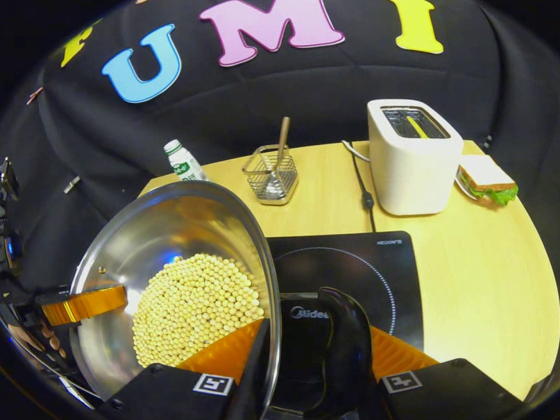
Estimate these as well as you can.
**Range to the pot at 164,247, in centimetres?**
24.3 cm.

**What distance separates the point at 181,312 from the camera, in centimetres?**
18.7 cm.

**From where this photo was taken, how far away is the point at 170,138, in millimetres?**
770 mm.

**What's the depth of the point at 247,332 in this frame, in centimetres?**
11.1 cm.

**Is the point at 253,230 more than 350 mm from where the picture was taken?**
Nope.

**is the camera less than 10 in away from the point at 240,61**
Nope.

